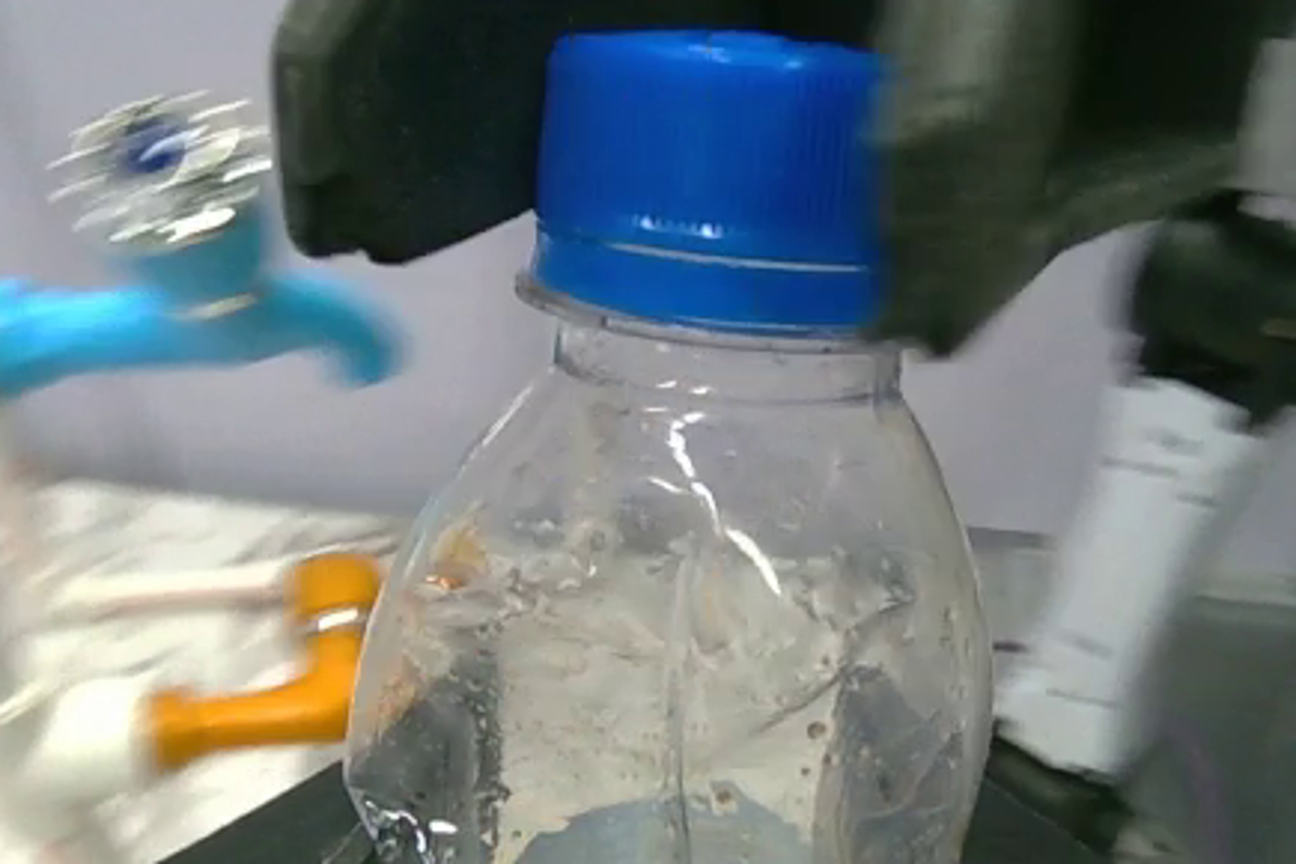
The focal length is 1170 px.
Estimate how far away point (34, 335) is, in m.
0.269
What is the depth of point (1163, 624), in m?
0.515
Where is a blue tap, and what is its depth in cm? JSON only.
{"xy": [207, 323], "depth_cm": 26.5}
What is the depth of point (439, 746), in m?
0.087
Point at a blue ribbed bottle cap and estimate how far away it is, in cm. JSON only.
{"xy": [713, 174], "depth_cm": 7.2}
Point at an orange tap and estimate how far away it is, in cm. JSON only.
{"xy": [260, 716], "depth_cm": 37.8}
